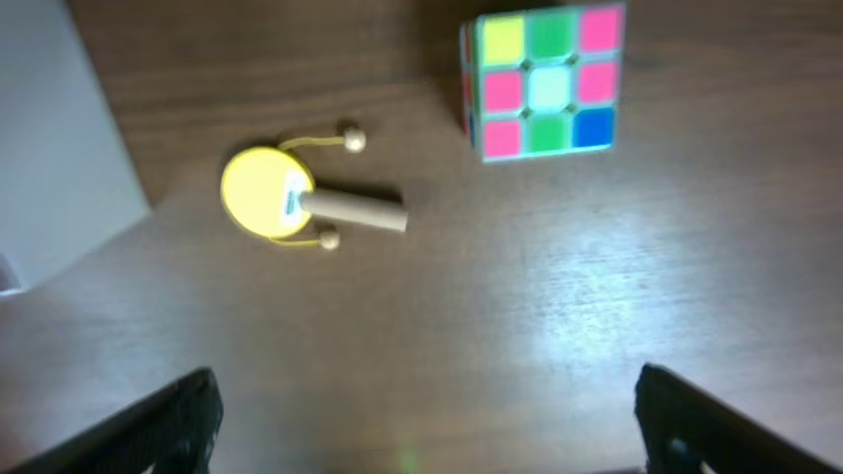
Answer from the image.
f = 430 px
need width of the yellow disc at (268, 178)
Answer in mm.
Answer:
42 millimeters
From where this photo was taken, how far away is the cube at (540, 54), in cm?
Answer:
16.8 centimeters
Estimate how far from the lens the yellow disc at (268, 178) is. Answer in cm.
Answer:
23.3 centimeters
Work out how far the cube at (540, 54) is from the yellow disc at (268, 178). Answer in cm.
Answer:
15.1 centimeters
